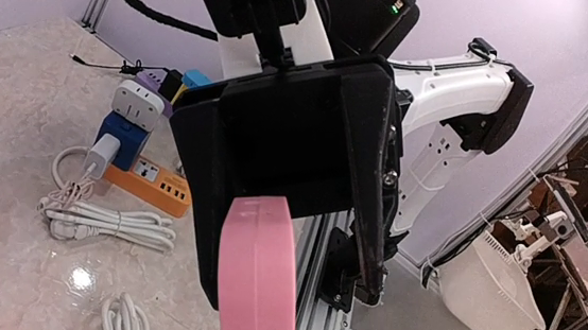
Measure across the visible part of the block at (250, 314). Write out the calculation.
Real size ≈ 1.6 cm
Edge pixels: (220, 314), (295, 314)
Apparent size = 295 - 220 = 75 px
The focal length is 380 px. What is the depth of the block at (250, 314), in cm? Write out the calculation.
Depth = focal length · real size / apparent size = 380 · 1.6 / 75 = 8.1 cm
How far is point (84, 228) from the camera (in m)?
0.398
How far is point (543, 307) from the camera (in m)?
2.903
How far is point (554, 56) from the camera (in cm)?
55.7
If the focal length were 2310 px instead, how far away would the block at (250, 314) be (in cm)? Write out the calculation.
Depth = focal length · real size / apparent size = 2310 · 1.6 / 75 = 49.3 cm
